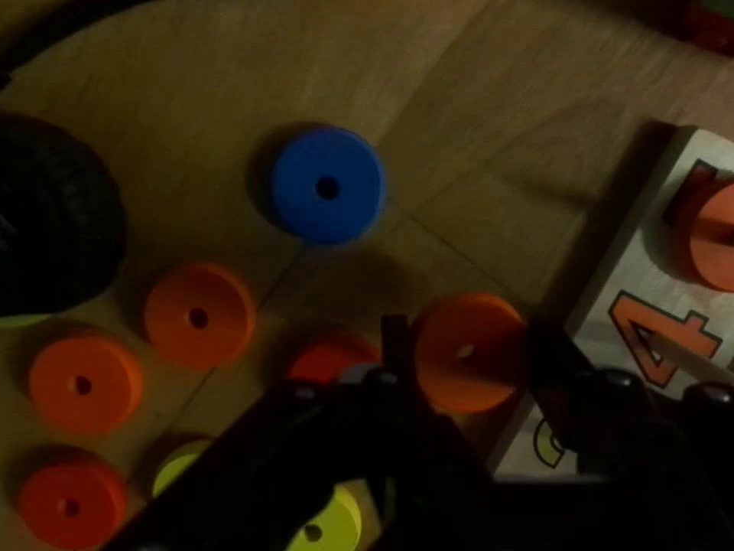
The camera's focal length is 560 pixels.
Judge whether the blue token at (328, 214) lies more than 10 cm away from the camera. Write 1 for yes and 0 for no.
1
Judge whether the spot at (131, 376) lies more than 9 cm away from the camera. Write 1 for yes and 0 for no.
1
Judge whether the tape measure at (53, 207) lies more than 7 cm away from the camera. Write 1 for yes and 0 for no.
1
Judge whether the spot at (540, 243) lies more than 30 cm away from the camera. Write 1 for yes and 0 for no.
0
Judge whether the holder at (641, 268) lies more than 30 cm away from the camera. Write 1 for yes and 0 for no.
0
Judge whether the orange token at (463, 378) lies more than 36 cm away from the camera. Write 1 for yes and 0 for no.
0
